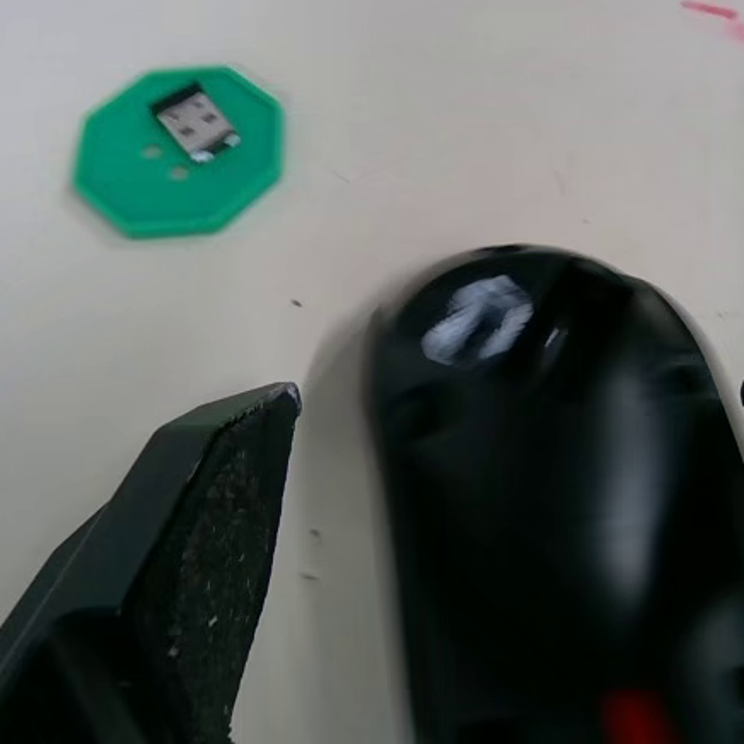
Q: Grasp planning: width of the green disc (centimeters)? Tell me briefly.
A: Best guess: 5.0 centimetres.
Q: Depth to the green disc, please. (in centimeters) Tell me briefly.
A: Looks like 16.2 centimetres.
